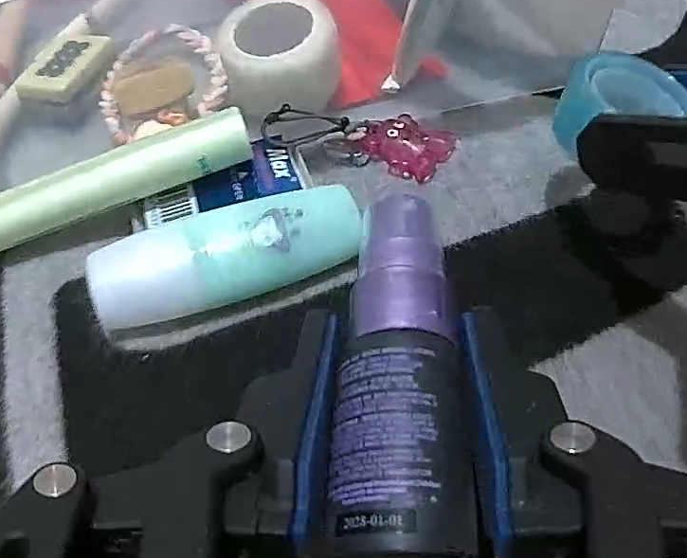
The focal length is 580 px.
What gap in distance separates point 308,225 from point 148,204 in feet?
0.16

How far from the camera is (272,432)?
3.49 inches

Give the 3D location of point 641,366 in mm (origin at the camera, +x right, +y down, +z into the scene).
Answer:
(72, 24, 129)

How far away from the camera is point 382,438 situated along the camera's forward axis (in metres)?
0.09

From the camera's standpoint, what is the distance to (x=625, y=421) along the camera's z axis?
4.76 inches

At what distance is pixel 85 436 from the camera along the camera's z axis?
0.12m

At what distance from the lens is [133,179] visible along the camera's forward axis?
14.8 centimetres

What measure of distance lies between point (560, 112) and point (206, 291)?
0.10m

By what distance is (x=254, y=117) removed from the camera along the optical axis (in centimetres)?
16.2

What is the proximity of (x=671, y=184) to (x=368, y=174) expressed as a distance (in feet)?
0.30

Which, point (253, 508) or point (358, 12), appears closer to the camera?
point (253, 508)

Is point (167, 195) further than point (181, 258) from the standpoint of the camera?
Yes

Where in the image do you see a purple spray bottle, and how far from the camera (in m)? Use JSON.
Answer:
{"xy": [394, 328], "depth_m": 0.109}

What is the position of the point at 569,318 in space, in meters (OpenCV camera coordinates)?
(0.056, 0.011, 0.139)

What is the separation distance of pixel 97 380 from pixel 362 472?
0.07 metres

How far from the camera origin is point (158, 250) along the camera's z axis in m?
0.13

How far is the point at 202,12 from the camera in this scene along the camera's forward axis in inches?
5.08

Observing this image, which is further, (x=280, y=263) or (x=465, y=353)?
(x=280, y=263)
